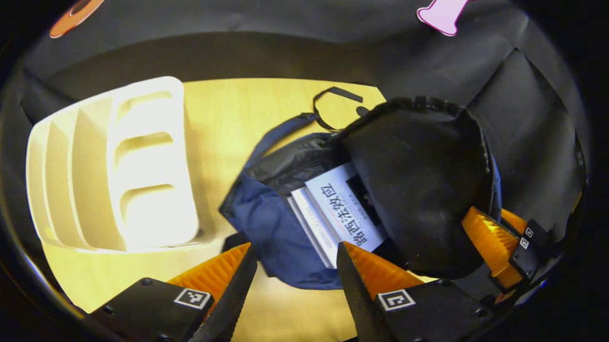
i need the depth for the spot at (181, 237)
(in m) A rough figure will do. 0.16 meters or so.
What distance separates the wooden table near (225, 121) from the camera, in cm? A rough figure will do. 40 centimeters, roughly.
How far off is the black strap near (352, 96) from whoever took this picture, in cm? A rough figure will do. It's roughly 55 centimeters from the lens.
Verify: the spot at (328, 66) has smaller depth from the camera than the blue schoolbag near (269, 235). No
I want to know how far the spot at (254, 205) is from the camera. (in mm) 291 millimeters or so.
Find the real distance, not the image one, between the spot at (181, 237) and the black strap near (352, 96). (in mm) Best guess: 578 millimeters.
